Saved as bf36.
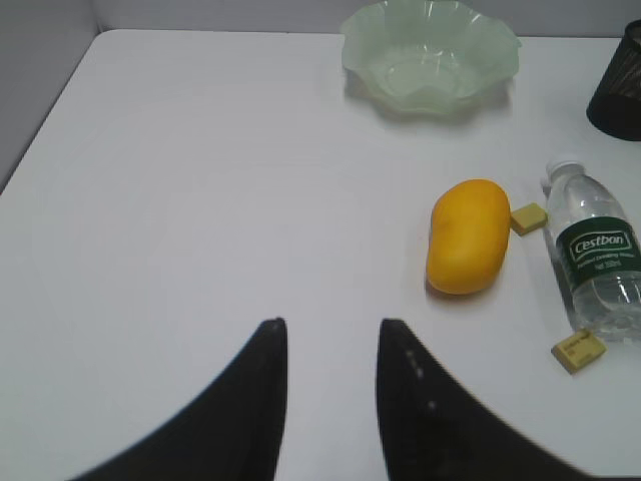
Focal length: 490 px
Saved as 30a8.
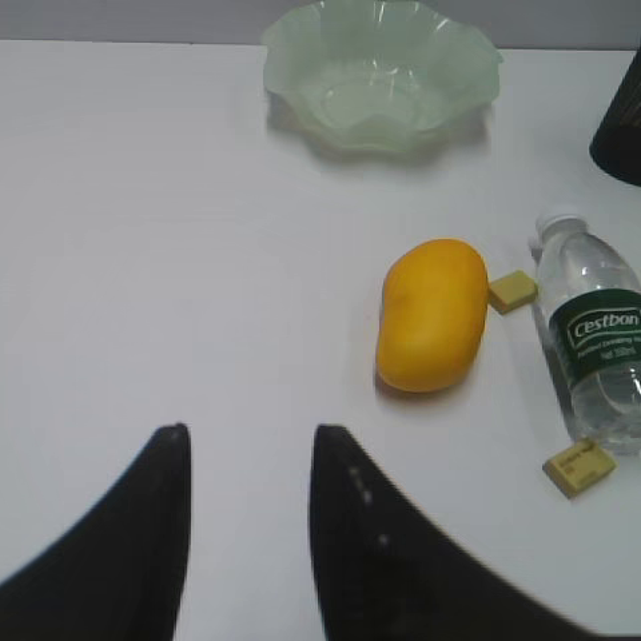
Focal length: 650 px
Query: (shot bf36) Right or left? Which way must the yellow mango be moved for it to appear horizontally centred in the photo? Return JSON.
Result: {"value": "left"}
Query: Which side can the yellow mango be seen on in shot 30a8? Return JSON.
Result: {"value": "right"}
